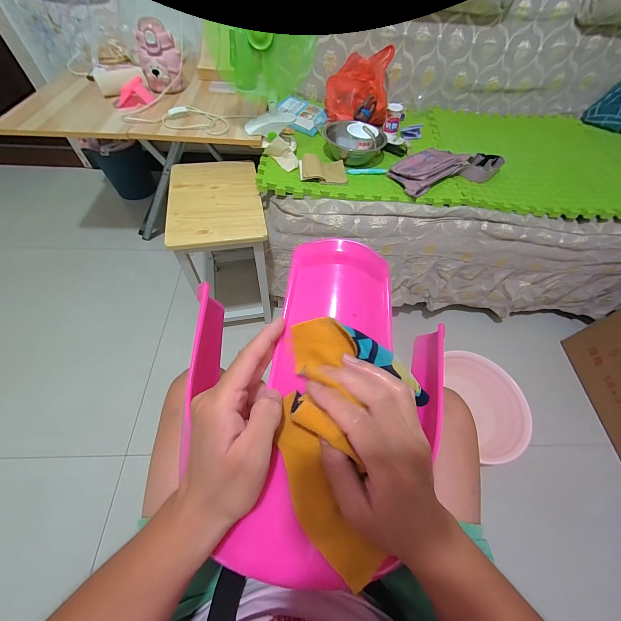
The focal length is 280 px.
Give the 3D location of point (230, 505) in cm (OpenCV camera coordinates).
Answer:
(-5.0, 12.2, 17.3)

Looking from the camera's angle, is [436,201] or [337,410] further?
[436,201]

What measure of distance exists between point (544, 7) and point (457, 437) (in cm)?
149.6

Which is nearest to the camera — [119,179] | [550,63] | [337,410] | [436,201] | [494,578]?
[337,410]

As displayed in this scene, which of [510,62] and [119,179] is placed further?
[119,179]

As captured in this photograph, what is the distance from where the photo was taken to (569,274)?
0.93m

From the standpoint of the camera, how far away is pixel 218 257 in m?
1.11

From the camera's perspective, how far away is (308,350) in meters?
0.22

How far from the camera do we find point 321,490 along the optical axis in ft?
0.65

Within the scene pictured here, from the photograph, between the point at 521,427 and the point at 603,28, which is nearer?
the point at 521,427

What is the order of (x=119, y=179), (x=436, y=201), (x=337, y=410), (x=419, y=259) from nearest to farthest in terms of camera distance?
(x=337, y=410)
(x=436, y=201)
(x=419, y=259)
(x=119, y=179)

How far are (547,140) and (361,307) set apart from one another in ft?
4.45

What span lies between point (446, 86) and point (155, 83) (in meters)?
1.06

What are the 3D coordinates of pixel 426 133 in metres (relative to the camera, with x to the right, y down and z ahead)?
(0.420, -0.642, 1.001)

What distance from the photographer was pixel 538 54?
1.05 meters

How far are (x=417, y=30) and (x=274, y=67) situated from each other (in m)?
0.52

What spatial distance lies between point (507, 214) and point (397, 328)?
0.52 m

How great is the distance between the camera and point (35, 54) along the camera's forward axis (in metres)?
1.12

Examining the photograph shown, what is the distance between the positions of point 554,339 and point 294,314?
4.338ft

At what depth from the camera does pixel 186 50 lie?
104.5 centimetres

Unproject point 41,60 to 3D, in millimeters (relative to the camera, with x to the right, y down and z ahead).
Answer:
(-1106, -1028, 1137)

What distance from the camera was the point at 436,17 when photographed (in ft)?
3.09

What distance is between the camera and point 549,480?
1020 mm
